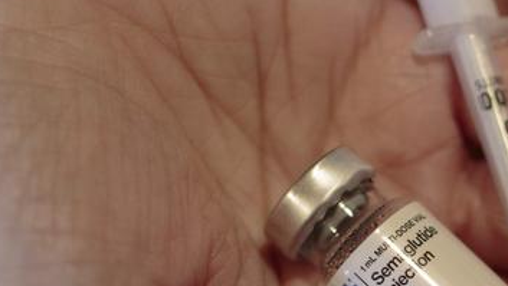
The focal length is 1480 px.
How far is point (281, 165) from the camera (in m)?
0.26
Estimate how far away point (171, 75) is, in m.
0.24
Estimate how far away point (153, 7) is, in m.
0.25
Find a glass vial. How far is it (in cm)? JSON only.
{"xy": [402, 279], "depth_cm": 23.1}
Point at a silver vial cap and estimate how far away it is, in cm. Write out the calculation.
Location: (314, 197)
Opposite edges: (272, 242), (356, 154)
Apparent size = sqrt((356 - 272)^2 + (242 - 154)^2) = 122 px
Actual size: about 2.0 cm
Depth = focal length * actual size / apparent size = 1480 * 2.0 / 122 = 24.3 cm
